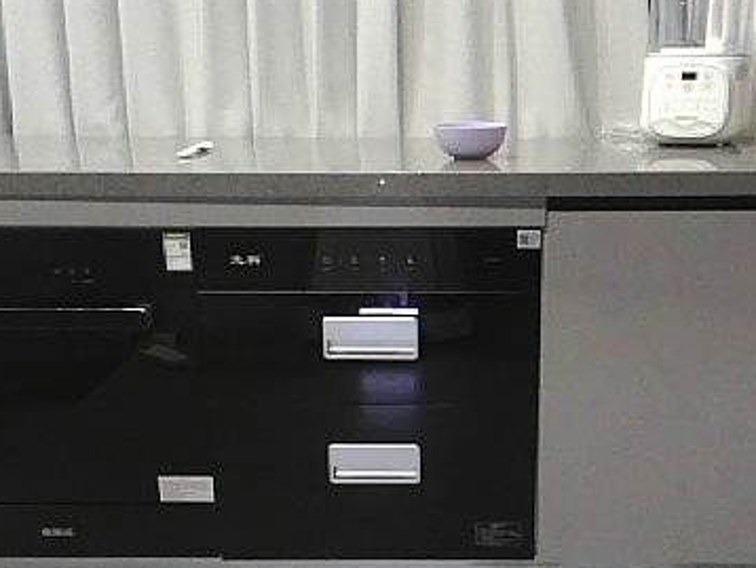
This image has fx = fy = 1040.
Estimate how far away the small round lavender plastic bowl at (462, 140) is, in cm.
181.6
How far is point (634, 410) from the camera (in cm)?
182.2
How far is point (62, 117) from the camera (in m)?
2.29
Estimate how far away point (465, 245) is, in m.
1.73
